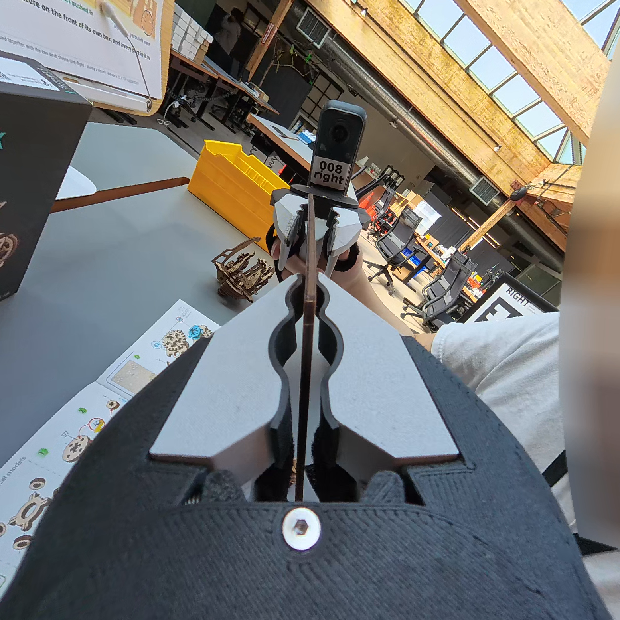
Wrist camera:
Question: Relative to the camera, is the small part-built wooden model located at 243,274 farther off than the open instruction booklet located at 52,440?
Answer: Yes

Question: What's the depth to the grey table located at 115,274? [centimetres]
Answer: 35.2cm

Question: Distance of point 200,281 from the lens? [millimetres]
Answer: 447mm

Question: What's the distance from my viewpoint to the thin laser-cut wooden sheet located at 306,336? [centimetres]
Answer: 11.5cm

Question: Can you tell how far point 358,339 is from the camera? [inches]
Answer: 3.7in

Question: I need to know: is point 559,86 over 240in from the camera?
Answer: No

